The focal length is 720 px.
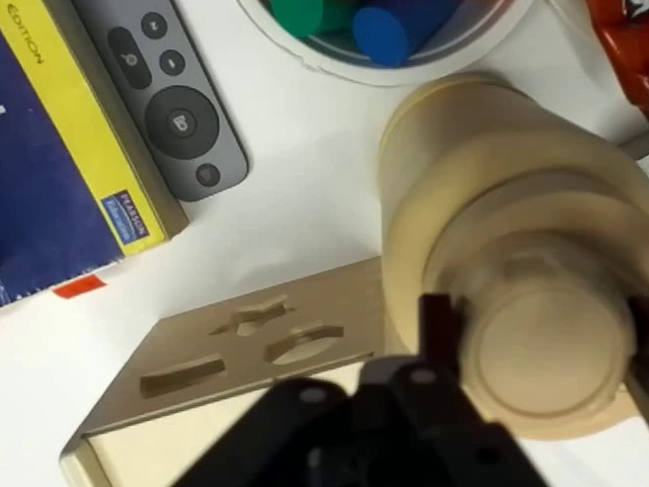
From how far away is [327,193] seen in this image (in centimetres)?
41.2

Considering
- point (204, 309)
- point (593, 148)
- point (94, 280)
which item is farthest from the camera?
point (204, 309)

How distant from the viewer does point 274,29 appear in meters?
0.332

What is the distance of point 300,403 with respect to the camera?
0.380 ft

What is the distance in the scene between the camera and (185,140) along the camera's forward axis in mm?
403

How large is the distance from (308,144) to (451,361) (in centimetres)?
28.3

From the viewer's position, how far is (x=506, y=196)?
17.6cm

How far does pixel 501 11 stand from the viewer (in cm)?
32.6

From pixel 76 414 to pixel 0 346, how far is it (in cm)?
6.1

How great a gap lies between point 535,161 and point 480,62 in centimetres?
20.7

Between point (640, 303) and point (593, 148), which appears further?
point (593, 148)

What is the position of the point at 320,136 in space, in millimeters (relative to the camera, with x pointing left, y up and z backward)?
(1, 59, -402)

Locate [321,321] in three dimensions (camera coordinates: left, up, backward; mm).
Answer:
(1, -38, -357)

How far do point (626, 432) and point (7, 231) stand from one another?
37.8cm

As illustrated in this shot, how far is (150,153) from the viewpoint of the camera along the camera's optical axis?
1.334 feet

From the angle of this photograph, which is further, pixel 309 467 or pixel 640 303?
pixel 640 303

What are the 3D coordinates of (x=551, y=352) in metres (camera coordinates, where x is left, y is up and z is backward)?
(-0.048, -0.023, -0.149)

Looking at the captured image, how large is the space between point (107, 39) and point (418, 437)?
1.116 ft

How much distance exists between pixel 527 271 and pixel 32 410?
1.320 ft

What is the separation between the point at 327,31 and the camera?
0.345 metres

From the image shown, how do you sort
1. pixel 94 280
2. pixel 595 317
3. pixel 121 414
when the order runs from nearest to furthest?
1. pixel 595 317
2. pixel 121 414
3. pixel 94 280

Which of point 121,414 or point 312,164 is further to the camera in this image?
point 312,164

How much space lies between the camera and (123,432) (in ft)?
1.037
